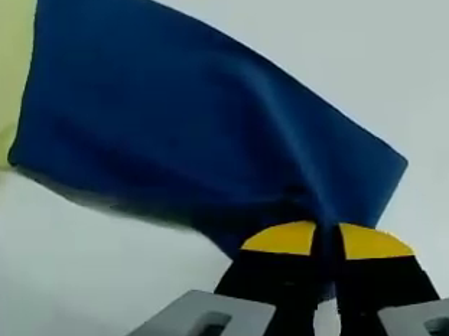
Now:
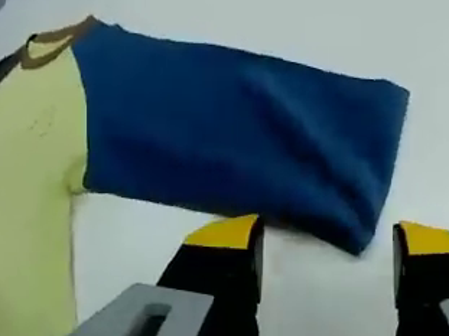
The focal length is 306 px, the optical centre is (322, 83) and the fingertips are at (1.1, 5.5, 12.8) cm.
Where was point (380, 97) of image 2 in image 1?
[379, 158]
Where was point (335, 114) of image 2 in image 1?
[330, 159]
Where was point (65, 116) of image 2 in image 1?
[7, 53]
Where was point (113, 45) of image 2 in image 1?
out of view
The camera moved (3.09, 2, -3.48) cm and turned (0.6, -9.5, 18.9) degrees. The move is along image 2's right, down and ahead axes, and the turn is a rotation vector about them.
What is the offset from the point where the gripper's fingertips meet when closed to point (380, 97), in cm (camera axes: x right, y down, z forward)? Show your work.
Match in image 1: (379, 158)
Lens distortion: small
With the camera's turn undone = (379, 158) rotated by (-0.6, 9.5, -18.9) degrees = (456, 133)
Disparity in x = 456 − 380 = 76 px
Pixels from centre = 456 − 322 = 134 px
Depth = (focal length × move right − pixels from centre × move ahead) / disparity = (306 × 3.09 − 134 × (-3.48)) / 76 = (945.54 − (-466.32)) / 76 = 1411.86 / 76 = 18.6 cm
Right of the camera = (x − centre x) × depth / focal length = (380 − 322) × 18.6 / 306 = 3.5 cm
Down from the camera = (y − centre y) × depth / focal length = (97 − 83) × 18.6 / 306 = 0.9 cm
Offset = (right, down, depth) − fingertips = (3.5, 0.9, 18.6) − (1.1, 5.5, 12.8) = (2.4, -4.6, 5.8) cm
Would the fingertips close on that exact spot? no
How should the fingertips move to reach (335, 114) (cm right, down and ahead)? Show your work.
Match in image 1: (330, 159)
Lens distortion: small
With the camera's turn undone = (330, 159) rotated by (-0.6, 9.5, -18.9) degrees = (406, 149)
Disparity in x = 406 − 335 = 71 px
Pixels from centre = 406 − 322 = 84 px
Depth = (focal length × move right − pixels from centre × move ahead) / disparity = (306 × 3.09 − 84 × (-3.48)) / 71 = (945.54 − (-292.32)) / 71 = 1237.86 / 71 = 17.4 cm
Right of the camera = (x − centre x) × depth / focal length = (335 − 322) × 17.4 / 306 = 0.7 cm
Down from the camera = (y − centre y) × depth / focal length = (114 − 83) × 17.4 / 306 = 1.8 cm
Offset = (right, down, depth) − fingertips = (0.7, 1.8, 17.4) − (1.1, 5.5, 12.8) = (-0.4, -3.7, 4.6) cm
Would the fingertips close on that exact spot? no
